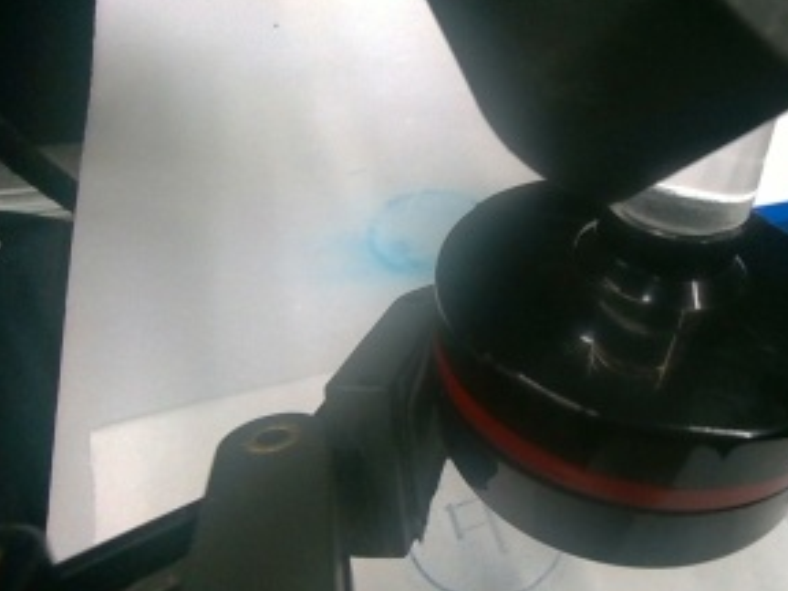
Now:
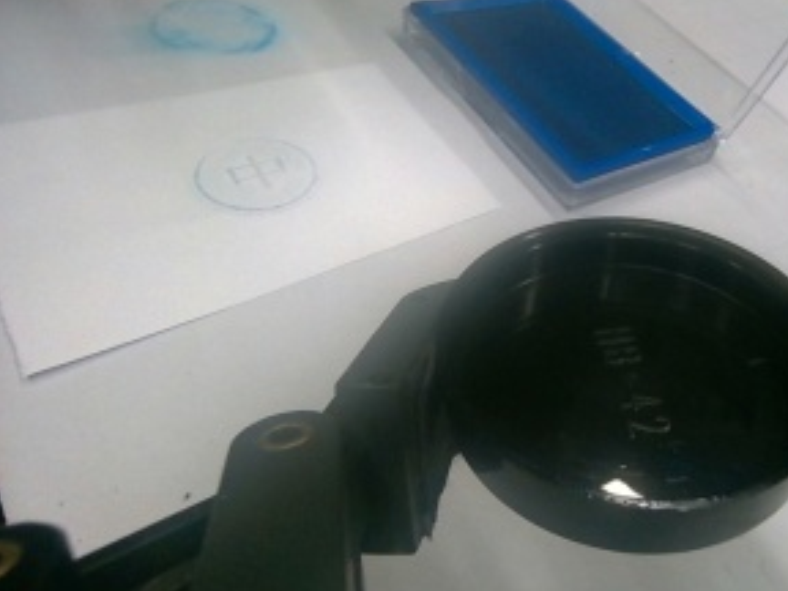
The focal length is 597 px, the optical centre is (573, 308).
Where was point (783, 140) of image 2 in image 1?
out of view
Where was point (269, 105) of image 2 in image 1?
hidden
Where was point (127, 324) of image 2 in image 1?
out of view
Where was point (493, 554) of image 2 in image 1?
out of view
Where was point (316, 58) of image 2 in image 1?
hidden
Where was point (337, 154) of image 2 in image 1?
hidden
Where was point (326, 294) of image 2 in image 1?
out of view
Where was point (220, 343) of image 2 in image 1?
out of view
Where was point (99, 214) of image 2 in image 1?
out of view
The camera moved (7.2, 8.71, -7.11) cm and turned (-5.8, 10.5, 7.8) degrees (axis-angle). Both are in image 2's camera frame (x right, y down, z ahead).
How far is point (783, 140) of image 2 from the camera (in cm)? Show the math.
Match in image 1: out of view, so can't triangulate
Depth by eye: about 30.5 cm
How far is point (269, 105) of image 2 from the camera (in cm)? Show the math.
Match in image 1: hidden, so can't triangulate
Depth by eye: about 23.4 cm
